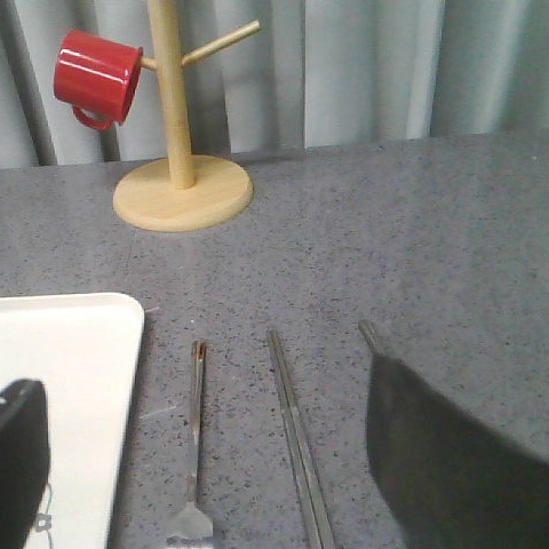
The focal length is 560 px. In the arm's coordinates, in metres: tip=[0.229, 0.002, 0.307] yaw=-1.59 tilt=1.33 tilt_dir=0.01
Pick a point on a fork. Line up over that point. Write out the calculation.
Fork: pixel (189, 526)
Spot straight below the gripper: below the image
Offset right in the image: about -0.037 m
Offset up in the image: about 0.093 m
Image right, in the arm's axes = (cos(yaw), sin(yaw)) = (cos(-1.59), sin(-1.59)) = (-0.019, -1.000)
Image up, in the arm's axes = (-sin(yaw), cos(yaw)) = (1.000, -0.019)
Move = offset right * image right + offset up * image up = -0.037 * (-0.019, -1.000) + 0.093 * (1.000, -0.019) = (0.094, 0.035) m
Goal = tip + move = (0.229, 0.002) + (0.094, 0.035) = (0.323, 0.037) m
Length of the move = sqrt(0.094^2 + 0.035^2) = 0.100 m
Lined up already (within 0.02 m)? 0.100 >= 0.02, so no
